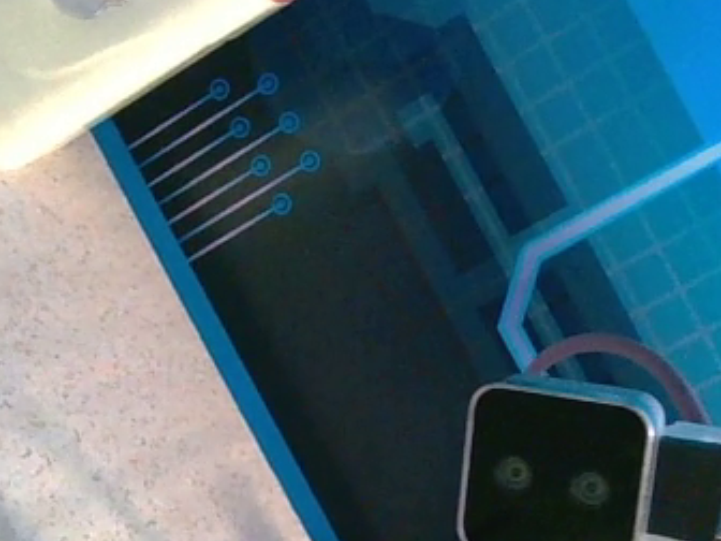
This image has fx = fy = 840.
For the surface at (410, 363) versus the surface at (144, 314), the deeper object is the surface at (410, 363).
The camera sees the surface at (543, 237) at a depth of 663 mm.
The surface at (372, 462) lies at roughly 694 mm from the camera.
